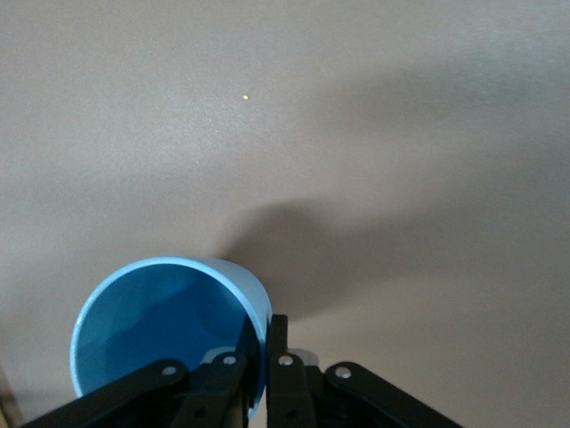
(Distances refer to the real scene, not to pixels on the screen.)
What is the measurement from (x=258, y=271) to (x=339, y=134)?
10.5 centimetres

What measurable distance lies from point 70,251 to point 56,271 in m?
0.023

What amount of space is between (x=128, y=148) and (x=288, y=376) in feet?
0.590

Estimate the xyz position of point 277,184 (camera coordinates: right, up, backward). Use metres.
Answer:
(-0.007, 0.021, -0.217)

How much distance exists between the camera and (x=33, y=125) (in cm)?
22.7

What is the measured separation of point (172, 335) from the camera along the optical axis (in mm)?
198

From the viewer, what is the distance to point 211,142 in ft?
0.705

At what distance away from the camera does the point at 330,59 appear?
0.193 metres

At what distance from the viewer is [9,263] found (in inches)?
10.29

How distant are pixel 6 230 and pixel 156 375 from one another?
0.223 m

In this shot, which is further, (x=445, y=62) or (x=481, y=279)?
(x=481, y=279)

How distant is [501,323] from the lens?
225 millimetres

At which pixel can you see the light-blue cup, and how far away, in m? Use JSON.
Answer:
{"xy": [151, 322], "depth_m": 0.185}

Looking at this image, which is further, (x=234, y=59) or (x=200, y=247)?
(x=200, y=247)

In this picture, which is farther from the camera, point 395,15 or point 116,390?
point 395,15

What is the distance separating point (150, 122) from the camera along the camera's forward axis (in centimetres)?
21.6

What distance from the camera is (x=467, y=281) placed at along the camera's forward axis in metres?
0.220

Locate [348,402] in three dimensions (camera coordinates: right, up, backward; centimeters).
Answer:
(1.8, -5.5, -10.3)
